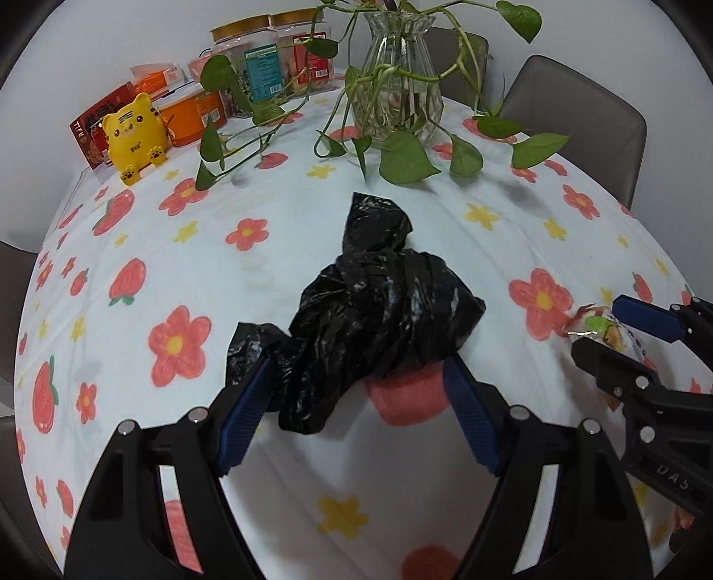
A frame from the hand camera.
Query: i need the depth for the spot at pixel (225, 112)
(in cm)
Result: 32.6 cm.
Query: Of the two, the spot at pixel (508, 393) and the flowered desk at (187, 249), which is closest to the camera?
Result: The spot at pixel (508, 393).
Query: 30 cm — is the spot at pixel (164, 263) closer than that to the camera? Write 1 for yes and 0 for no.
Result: 1
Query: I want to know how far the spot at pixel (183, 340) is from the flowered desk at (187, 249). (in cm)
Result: 8.1 cm.
